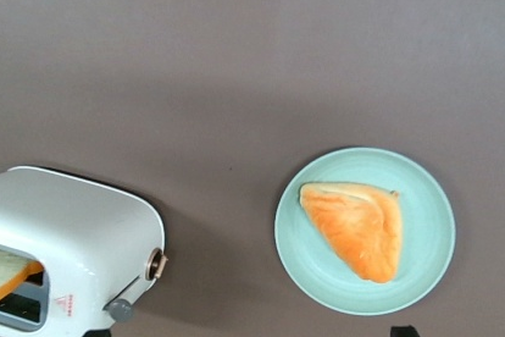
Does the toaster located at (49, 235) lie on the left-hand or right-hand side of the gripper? Left, that's it.
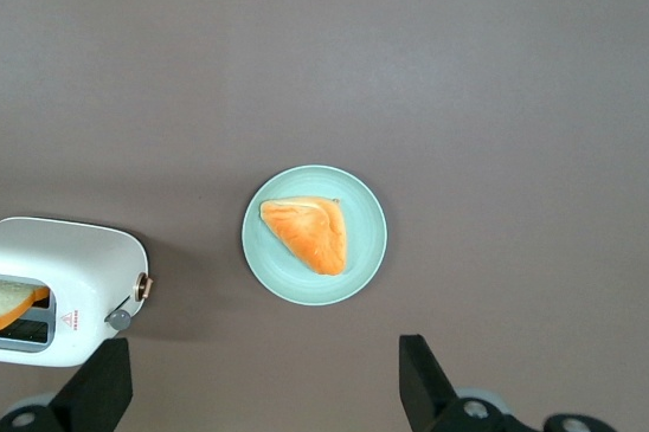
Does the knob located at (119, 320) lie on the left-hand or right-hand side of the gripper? Left, that's it.
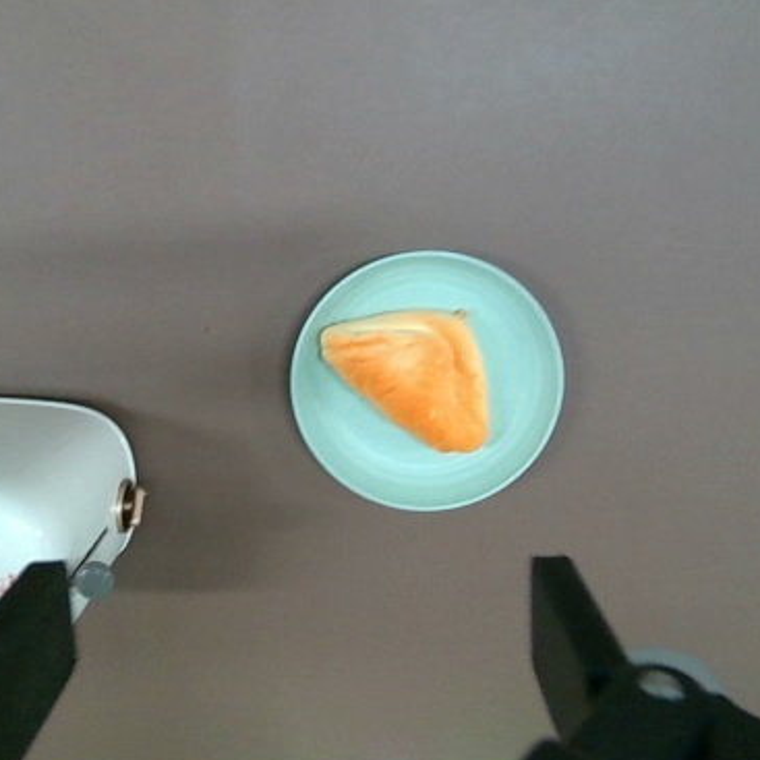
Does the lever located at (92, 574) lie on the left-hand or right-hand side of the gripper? Left, that's it.
